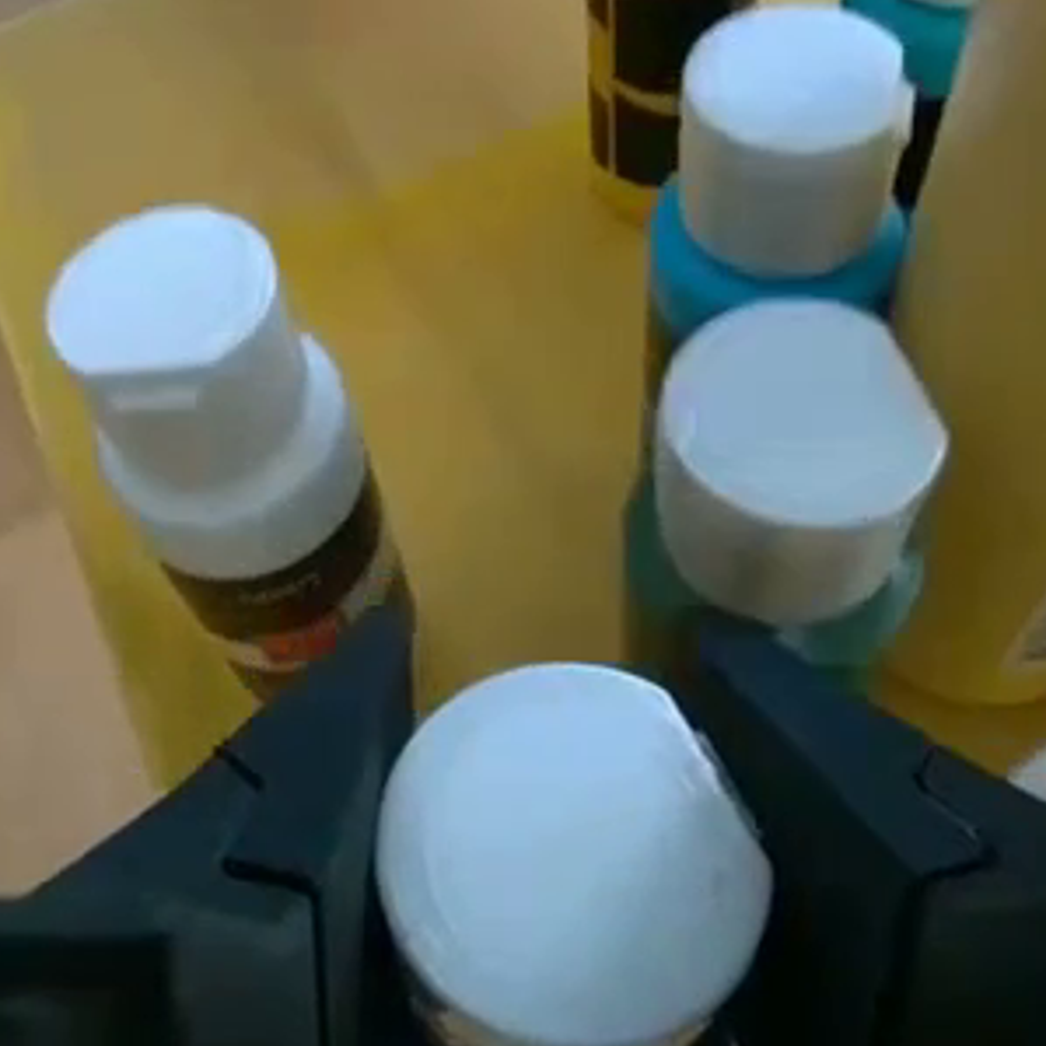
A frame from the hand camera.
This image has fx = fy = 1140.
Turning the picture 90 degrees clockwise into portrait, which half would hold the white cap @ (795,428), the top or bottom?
bottom
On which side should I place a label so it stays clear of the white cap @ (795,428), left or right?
left
